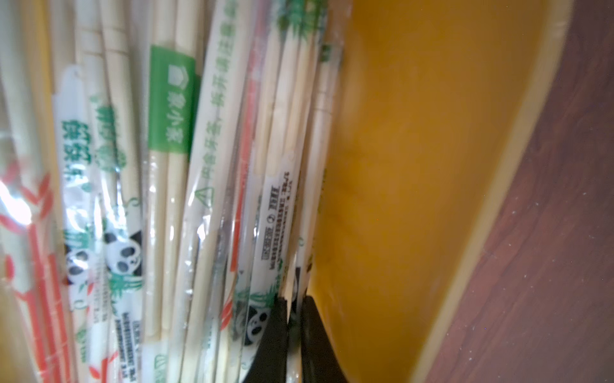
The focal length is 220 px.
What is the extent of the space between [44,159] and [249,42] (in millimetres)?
77

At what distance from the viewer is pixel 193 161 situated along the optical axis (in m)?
0.077

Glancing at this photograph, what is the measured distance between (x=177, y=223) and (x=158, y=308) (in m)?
0.036

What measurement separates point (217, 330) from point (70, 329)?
0.058m

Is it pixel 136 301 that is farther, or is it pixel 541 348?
pixel 541 348

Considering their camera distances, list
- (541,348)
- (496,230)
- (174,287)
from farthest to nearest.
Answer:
(541,348) > (496,230) > (174,287)

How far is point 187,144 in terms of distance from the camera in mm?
76

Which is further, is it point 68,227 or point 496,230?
point 496,230

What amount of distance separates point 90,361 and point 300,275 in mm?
95

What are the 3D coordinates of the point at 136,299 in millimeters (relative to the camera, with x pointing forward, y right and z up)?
(85, -64, -41)

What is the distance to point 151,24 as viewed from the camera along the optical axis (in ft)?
0.215

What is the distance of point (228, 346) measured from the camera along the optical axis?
9.3 centimetres

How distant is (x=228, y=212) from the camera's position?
8.4 cm

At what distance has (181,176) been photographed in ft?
0.257

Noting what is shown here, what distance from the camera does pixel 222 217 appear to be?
8.4 cm

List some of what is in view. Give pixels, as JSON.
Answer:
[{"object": "shallow yellow plastic tray", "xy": [415, 166]}]

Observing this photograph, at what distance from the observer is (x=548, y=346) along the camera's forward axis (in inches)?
7.53

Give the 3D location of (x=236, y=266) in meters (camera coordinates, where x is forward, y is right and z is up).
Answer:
(0.089, -0.026, -0.030)
